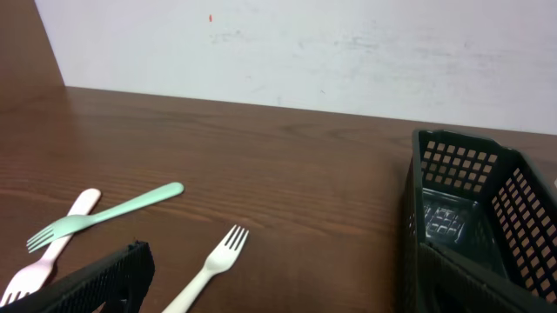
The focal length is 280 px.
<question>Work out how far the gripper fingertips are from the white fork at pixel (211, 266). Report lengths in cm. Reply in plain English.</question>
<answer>My estimate: 20.1 centimetres.</answer>
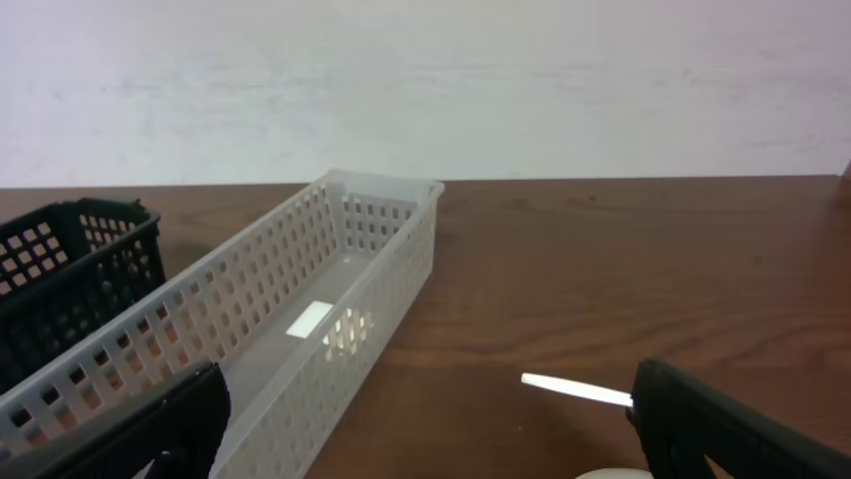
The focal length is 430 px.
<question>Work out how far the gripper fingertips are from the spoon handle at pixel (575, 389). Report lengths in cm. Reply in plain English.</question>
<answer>My estimate: 24.6 centimetres.</answer>
